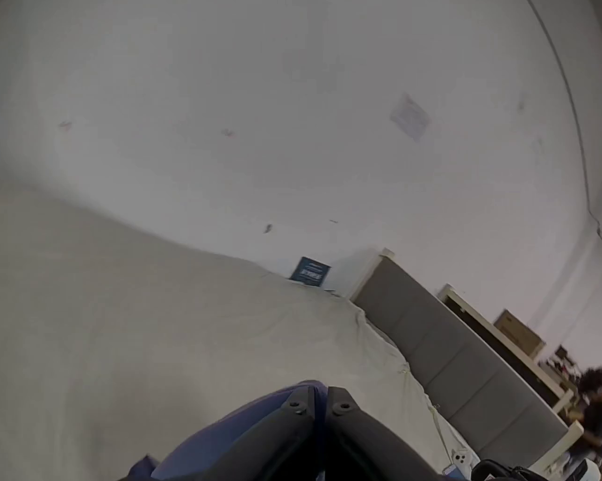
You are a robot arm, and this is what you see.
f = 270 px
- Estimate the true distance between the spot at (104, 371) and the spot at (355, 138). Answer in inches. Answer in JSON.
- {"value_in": 46.5}
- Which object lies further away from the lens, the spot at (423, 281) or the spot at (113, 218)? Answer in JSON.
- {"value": "spot at (423, 281)"}
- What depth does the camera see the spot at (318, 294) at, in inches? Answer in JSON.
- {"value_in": 47.8}
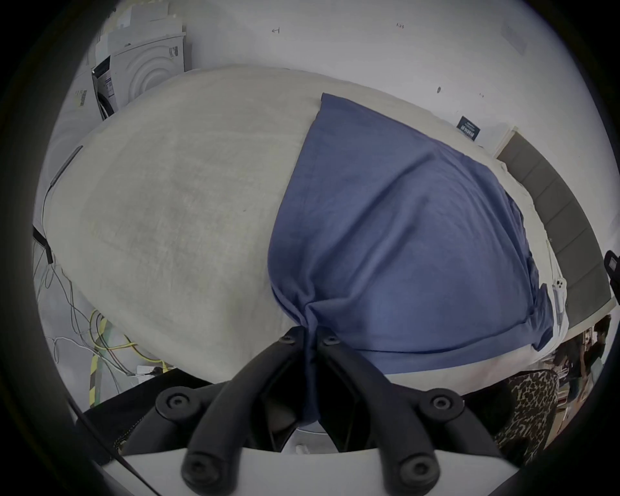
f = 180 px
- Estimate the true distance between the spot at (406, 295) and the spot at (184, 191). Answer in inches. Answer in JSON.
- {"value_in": 9.0}
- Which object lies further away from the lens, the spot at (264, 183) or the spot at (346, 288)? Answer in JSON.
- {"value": "spot at (264, 183)"}
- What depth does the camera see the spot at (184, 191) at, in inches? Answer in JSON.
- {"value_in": 5.8}
